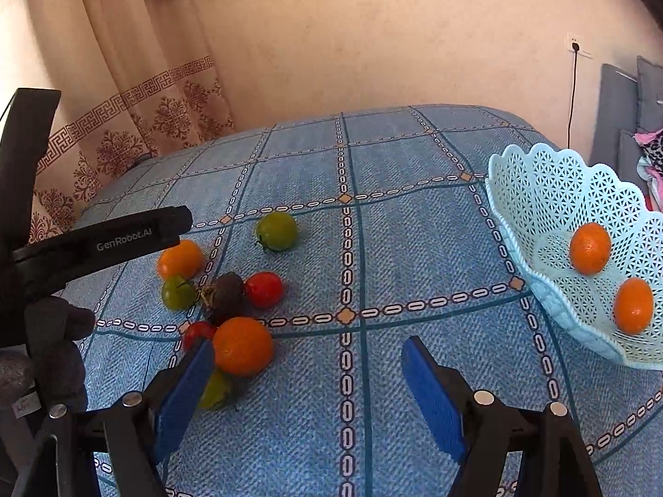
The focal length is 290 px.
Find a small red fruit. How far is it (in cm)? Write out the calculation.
Pixel: (263, 287)
Endpoints: (247, 298), (281, 281)
Apparent size = √((281 - 247)² + (298 - 281)²) = 38 px
Real size ≈ 2.7 cm
Distance from the camera = focal length × real size / apparent size = 290 × 2.7 / 38 = 20.6 cm
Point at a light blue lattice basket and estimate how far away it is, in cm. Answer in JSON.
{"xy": [541, 192], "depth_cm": 18.0}
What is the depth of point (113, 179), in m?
0.58
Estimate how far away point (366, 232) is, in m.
0.23
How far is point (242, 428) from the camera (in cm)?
15.0
